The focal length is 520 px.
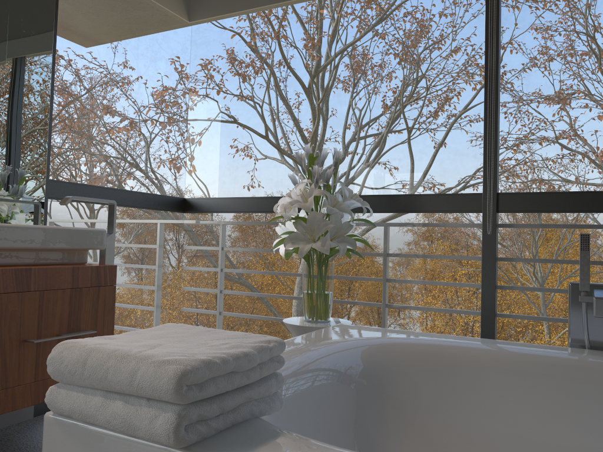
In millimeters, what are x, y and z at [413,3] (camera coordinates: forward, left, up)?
(4853, -1037, 2023)

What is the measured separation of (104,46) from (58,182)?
325 cm

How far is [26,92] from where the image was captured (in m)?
2.29

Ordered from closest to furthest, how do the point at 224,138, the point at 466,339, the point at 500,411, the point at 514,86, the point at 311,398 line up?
the point at 311,398 < the point at 500,411 < the point at 466,339 < the point at 514,86 < the point at 224,138

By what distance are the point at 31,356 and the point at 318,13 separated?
14512mm

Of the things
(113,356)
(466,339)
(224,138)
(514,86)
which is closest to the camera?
(113,356)

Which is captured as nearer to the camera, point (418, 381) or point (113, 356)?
point (113, 356)

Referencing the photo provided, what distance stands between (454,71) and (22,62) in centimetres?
344

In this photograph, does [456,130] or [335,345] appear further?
[456,130]

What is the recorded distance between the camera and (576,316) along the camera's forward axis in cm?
176

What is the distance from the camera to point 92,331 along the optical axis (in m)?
1.98

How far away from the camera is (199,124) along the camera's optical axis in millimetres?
5893

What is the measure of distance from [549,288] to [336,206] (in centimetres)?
368

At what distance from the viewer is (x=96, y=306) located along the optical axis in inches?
80.9

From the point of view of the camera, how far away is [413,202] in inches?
102

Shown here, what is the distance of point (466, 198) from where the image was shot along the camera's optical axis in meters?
2.47

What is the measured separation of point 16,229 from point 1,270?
0.17m

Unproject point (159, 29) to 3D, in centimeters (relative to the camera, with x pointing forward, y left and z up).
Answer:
(838, 228, 308)

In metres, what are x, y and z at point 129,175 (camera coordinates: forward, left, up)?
(14.73, 4.84, 1.27)

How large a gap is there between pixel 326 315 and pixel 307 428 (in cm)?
90

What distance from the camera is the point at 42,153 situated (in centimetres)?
236

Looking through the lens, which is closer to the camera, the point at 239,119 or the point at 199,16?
the point at 199,16

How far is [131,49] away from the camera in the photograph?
5.33 metres
